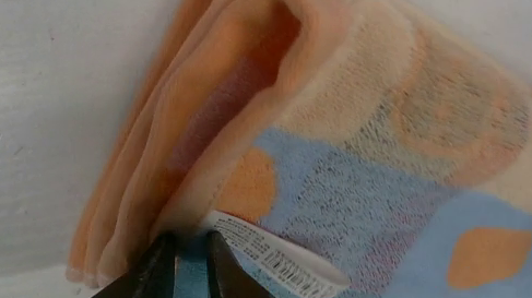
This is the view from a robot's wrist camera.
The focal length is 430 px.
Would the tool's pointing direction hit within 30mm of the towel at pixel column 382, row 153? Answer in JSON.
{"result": false}
